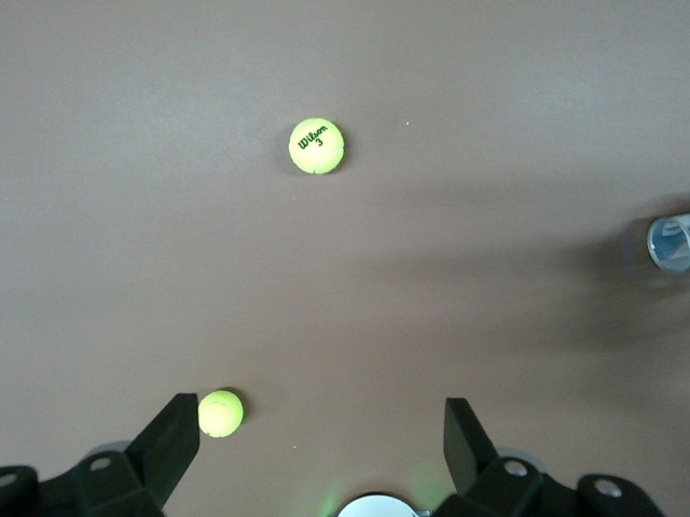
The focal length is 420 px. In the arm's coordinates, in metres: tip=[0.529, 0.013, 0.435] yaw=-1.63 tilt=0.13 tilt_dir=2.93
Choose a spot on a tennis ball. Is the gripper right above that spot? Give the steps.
Tennis ball: at (317, 145)
Spot straight below the gripper: (347, 239)
Error right in the image ≈ -0.033 m
Error up in the image ≈ 0.126 m
Image right, in the arm's axes = (cos(yaw), sin(yaw)) = (cos(-1.63), sin(-1.63)) = (-0.059, -0.998)
Image up, in the arm's axes = (-sin(yaw), cos(yaw)) = (0.998, -0.059)
Move = error right * image right + error up * image up = -0.033 * (-0.059, -0.998) + 0.126 * (0.998, -0.059) = (0.128, 0.026) m
Target = tip + move = (0.529, 0.013) + (0.128, 0.026) = (0.657, 0.039) m
Distance to move = sqrt(0.128^2 + 0.026^2) = 0.131 m
Lined up (within 0.02 m)? 0.131 >= 0.02, so no
